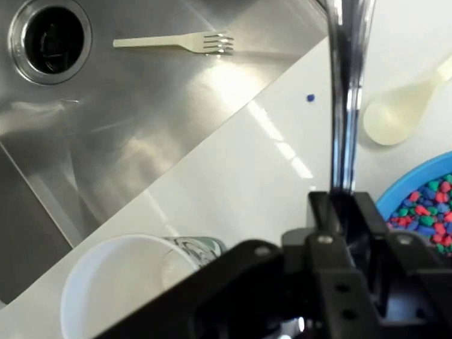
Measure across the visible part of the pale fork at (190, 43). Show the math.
True span ≈ 15.2 cm
Edges: (113, 43), (233, 43)
Span in pixels = 233 - 113 = 120 px
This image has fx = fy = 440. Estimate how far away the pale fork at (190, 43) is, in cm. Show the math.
Depth = focal length * true span / span in pixels = 440 * 15.2 / 120 = 55.7 cm
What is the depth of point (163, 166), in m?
0.538
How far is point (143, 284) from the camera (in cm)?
32.4
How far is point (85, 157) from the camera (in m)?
0.555
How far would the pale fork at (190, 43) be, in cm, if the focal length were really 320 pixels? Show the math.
Depth = focal length * true span / span in pixels = 320 * 15.2 / 120 = 40.5 cm
